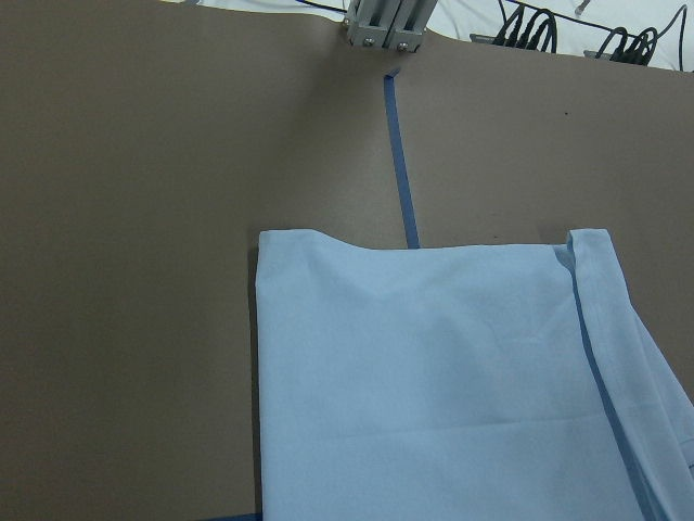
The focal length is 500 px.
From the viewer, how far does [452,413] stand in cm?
34.8

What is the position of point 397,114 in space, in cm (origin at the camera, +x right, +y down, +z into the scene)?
(4.4, -13.0, 44.2)

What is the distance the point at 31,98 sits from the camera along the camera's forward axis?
1.184 ft

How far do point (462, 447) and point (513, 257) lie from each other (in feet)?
0.523

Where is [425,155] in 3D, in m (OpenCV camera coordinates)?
(0.067, -0.092, 0.432)

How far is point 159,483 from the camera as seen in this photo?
0.288m

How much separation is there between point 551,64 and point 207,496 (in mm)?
504

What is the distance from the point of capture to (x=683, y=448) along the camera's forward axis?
1.260 ft

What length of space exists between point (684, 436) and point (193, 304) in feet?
1.254

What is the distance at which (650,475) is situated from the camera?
0.360 meters

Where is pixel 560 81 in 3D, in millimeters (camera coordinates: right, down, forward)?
(217, -185, 514)

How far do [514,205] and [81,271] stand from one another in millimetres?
339

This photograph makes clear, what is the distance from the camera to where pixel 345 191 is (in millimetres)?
397

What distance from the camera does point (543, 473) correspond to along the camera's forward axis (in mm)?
347

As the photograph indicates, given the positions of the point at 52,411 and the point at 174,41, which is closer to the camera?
the point at 52,411

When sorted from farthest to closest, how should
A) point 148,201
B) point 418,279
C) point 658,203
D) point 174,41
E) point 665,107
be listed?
point 665,107 > point 658,203 > point 174,41 > point 418,279 > point 148,201

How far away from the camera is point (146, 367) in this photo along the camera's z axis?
310 mm

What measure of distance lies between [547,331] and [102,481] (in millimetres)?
322

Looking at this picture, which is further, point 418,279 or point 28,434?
point 418,279

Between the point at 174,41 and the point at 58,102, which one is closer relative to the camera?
the point at 58,102

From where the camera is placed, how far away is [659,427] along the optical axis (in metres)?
0.386

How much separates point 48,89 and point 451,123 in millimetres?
324

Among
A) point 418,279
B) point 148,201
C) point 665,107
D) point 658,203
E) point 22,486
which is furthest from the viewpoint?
point 665,107
